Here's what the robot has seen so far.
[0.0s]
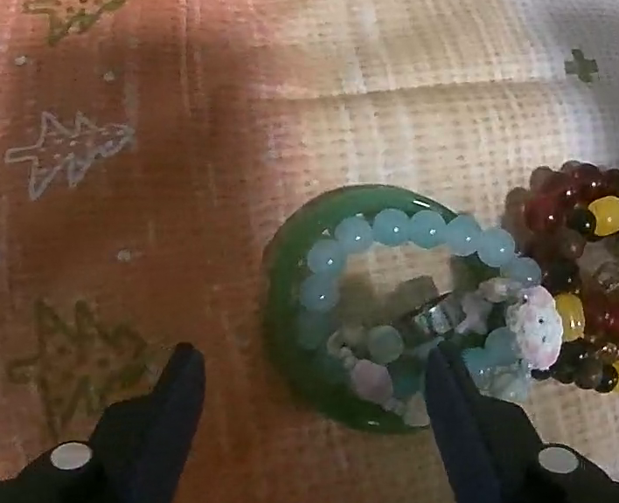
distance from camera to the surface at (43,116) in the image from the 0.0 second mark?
The surface at (43,116) in the image from the 0.0 second mark has a depth from the camera of 6.2 inches.
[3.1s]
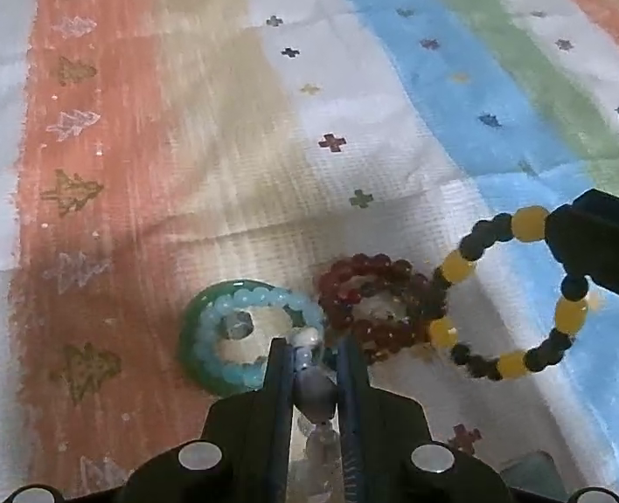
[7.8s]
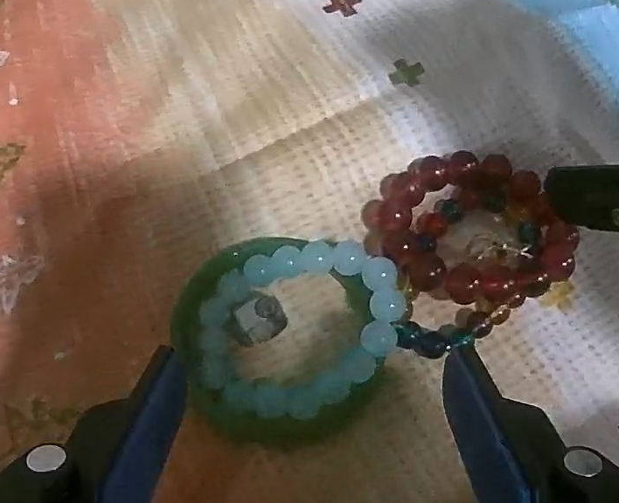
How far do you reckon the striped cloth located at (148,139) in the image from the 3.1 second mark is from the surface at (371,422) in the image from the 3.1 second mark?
The distance of the striped cloth located at (148,139) in the image from the 3.1 second mark from the surface at (371,422) in the image from the 3.1 second mark is about 13.0 inches.
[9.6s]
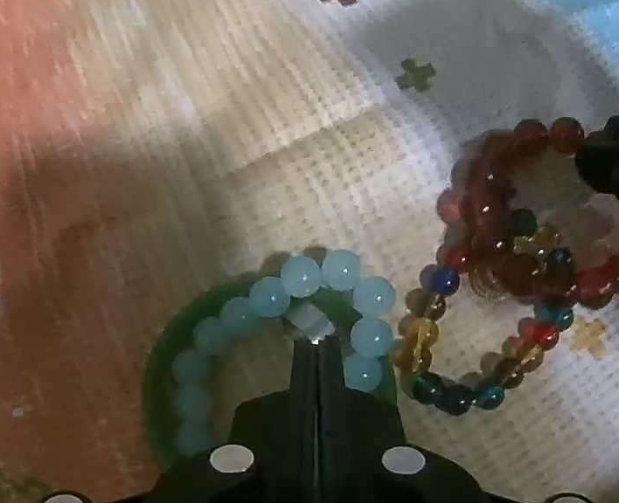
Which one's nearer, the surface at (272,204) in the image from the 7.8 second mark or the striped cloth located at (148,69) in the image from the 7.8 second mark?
Between the surface at (272,204) in the image from the 7.8 second mark and the striped cloth located at (148,69) in the image from the 7.8 second mark, the one closer to the camera is the surface at (272,204) in the image from the 7.8 second mark.
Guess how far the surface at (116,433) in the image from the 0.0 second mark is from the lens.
From where the picture was taken, the surface at (116,433) in the image from the 0.0 second mark is about 3.3 inches away.
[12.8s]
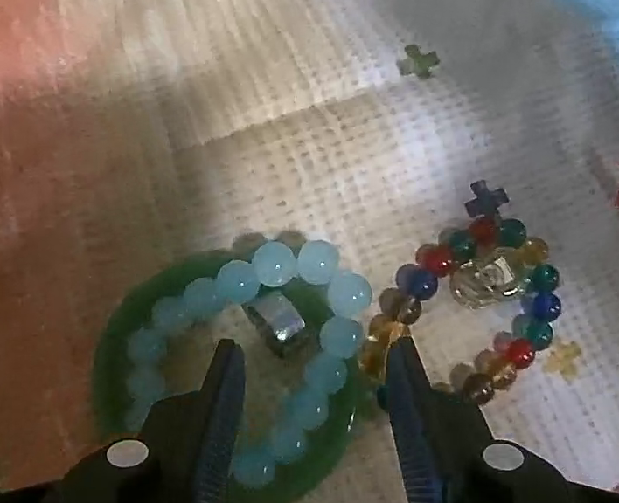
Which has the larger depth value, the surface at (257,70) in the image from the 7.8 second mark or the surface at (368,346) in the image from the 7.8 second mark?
As for the surface at (257,70) in the image from the 7.8 second mark and the surface at (368,346) in the image from the 7.8 second mark, the farther away is the surface at (257,70) in the image from the 7.8 second mark.
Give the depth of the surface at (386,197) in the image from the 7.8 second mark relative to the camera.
The estimated depth of the surface at (386,197) in the image from the 7.8 second mark from the camera is 7.9 inches.
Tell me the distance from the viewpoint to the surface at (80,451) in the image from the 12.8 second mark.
Seen from the camera, the surface at (80,451) in the image from the 12.8 second mark lies at a depth of 5.1 inches.
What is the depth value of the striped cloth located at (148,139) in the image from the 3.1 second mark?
The z-distance from the camera to the striped cloth located at (148,139) in the image from the 3.1 second mark is 14.7 inches.
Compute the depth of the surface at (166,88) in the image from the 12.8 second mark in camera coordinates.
Along the camera's viewing axis, the surface at (166,88) in the image from the 12.8 second mark is 6.7 inches out.
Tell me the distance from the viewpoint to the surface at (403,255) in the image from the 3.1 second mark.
The camera depth at the surface at (403,255) in the image from the 3.1 second mark is 13.4 inches.
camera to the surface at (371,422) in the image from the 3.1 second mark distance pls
The distance between the lens and the surface at (371,422) in the image from the 3.1 second mark is 3.5 inches.
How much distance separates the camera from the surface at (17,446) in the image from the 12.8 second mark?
Along the camera's viewing axis, the surface at (17,446) in the image from the 12.8 second mark is 4.9 inches out.
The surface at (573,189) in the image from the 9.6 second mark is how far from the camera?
The distance from the camera to the surface at (573,189) in the image from the 9.6 second mark comes out to 6.9 inches.
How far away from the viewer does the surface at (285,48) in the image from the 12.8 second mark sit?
The surface at (285,48) in the image from the 12.8 second mark lies at roughly 7.0 inches from the camera.
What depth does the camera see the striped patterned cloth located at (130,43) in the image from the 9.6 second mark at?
In camera coordinates, the striped patterned cloth located at (130,43) in the image from the 9.6 second mark has a depth of 8.0 inches.
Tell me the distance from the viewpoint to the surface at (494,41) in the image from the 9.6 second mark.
Seen from the camera, the surface at (494,41) in the image from the 9.6 second mark lies at a depth of 7.8 inches.
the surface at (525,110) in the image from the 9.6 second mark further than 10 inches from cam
no
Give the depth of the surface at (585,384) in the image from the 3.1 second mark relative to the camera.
The z-distance from the camera to the surface at (585,384) in the image from the 3.1 second mark is 11.7 inches.
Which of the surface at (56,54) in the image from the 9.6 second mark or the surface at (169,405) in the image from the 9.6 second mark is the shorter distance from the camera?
Looking at the surface at (56,54) in the image from the 9.6 second mark and the surface at (169,405) in the image from the 9.6 second mark, the camera sits closer to the surface at (169,405) in the image from the 9.6 second mark.
